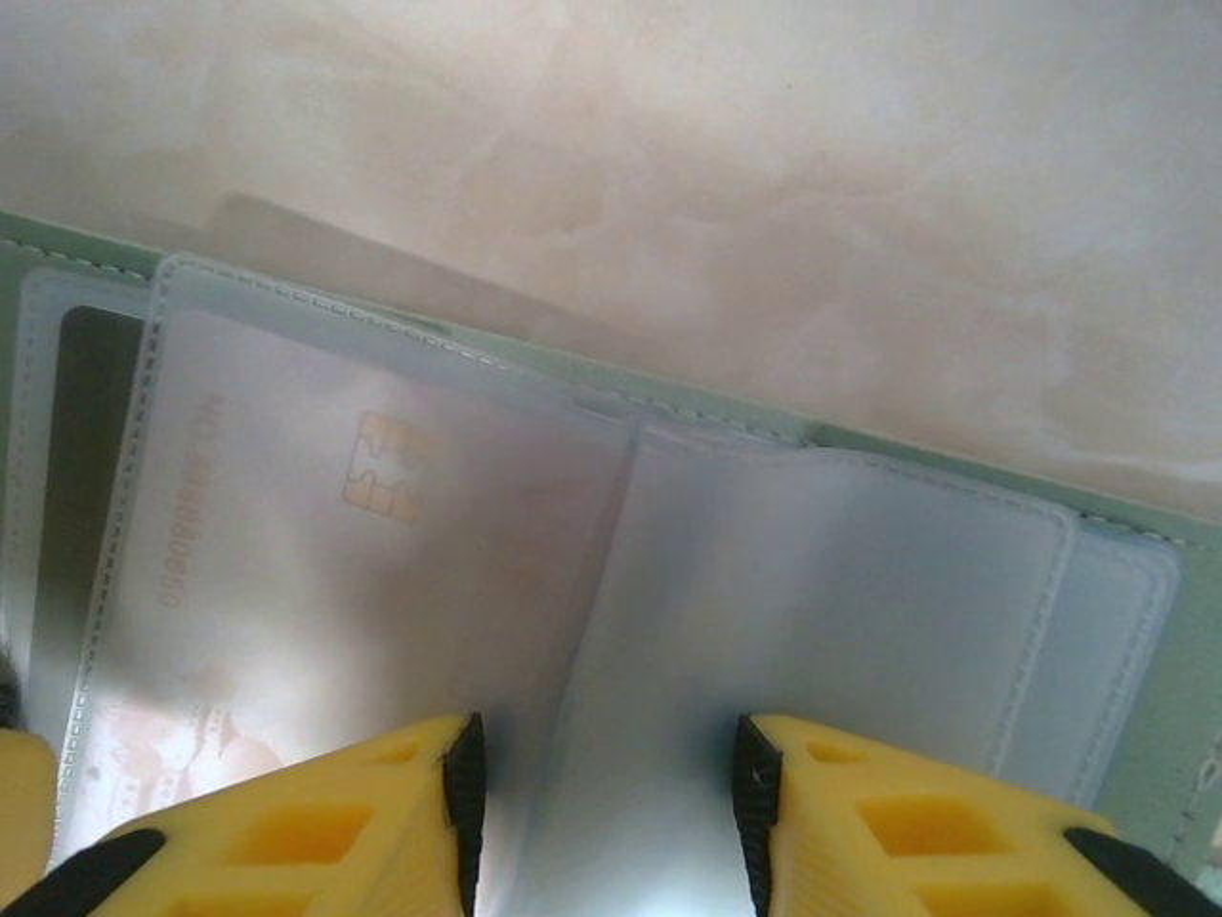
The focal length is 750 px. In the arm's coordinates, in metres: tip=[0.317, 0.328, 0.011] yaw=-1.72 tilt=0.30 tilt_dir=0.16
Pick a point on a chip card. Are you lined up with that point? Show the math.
Chip card: pixel (325, 554)
Spot straight below the gripper: (616, 750)
Error right in the picture ≈ -0.034 m
Error up in the picture ≈ 0.025 m
Picture right, in the arm's axes = (cos(yaw), sin(yaw)) = (cos(-1.72), sin(-1.72)) = (-0.149, -0.989)
Picture up, in the arm's axes = (-sin(yaw), cos(yaw)) = (0.989, -0.149)
Move = error right · picture right + error up · picture up = -0.034 · (-0.149, -0.989) + 0.025 · (0.989, -0.149) = (0.030, 0.030) m
New position = tip + move = (0.317, 0.328) + (0.030, 0.030) = (0.347, 0.358) m
Distance to move = √(0.030² + 0.030²) = 0.042 m
Lined up (within 0.02 m)? 0.042 ≥ 0.02, so no
